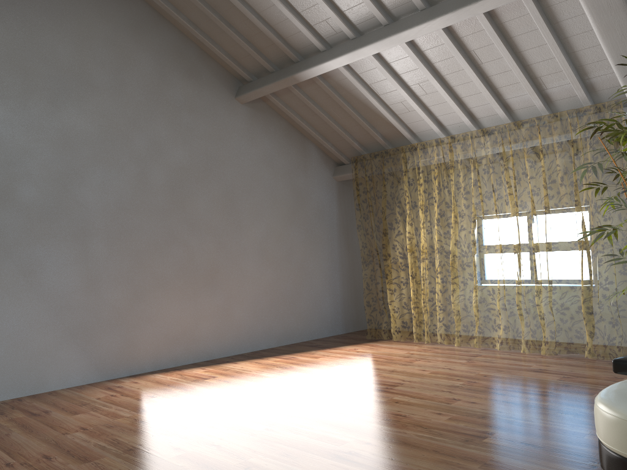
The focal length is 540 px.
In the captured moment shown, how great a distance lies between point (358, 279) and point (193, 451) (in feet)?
17.7

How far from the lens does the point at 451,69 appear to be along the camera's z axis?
579 cm

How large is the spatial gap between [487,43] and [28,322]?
16.9 ft

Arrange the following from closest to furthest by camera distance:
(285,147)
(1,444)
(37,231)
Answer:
(1,444)
(37,231)
(285,147)

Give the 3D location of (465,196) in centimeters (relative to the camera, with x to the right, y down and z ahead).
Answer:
(430, -108, 1533)

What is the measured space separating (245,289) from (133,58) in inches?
118

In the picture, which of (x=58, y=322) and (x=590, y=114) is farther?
(x=590, y=114)

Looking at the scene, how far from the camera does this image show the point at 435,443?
325 centimetres

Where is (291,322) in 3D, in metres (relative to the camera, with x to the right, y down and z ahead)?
(-0.30, 1.20, 7.42)

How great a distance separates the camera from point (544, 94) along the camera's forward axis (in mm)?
5750

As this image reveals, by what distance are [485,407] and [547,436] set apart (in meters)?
0.69

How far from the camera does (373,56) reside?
5843 millimetres

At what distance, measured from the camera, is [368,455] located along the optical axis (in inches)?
122

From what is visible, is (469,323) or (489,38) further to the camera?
(469,323)

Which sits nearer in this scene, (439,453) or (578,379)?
(439,453)

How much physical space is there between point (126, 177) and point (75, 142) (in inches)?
24.2

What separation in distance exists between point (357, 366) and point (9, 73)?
442cm

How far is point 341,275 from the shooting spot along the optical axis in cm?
822

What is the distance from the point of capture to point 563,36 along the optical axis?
16.4 feet

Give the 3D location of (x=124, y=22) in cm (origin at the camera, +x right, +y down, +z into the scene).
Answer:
(-207, -233, 595)

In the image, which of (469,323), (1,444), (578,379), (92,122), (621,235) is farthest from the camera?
(469,323)

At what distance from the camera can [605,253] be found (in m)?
11.7

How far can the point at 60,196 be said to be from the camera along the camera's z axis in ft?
17.5
